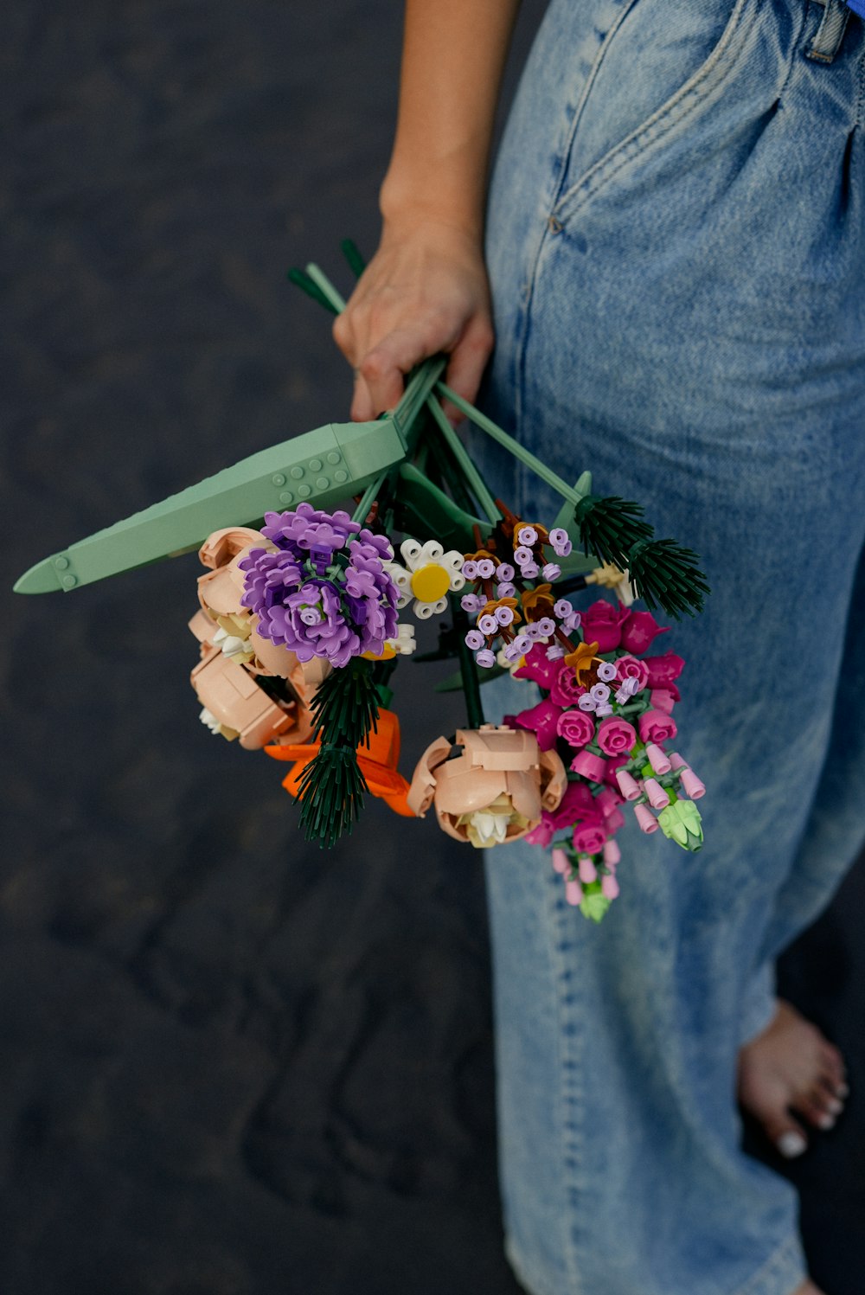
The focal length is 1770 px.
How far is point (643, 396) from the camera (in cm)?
88.1
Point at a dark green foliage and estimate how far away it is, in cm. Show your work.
Location: (338, 753)
Edge pixels: (322, 844), (356, 658)
Size in the image = √((356 - 322)² + (844 - 658)²) = 189 px
Real size ≈ 7.6 cm
Depth = focal length · real size / size in the image = 1770 · 7.6 / 189 = 71.2 cm
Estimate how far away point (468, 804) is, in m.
0.757
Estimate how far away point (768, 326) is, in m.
0.856
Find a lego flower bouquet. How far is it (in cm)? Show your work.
Location: (487, 599)
Edge pixels: (166, 502), (700, 786)
Size in the image = √((700 - 166)² + (786 - 502)²) = 605 px
Real size ≈ 25.9 cm
Depth = focal length · real size / size in the image = 1770 · 25.9 / 605 = 75.8 cm
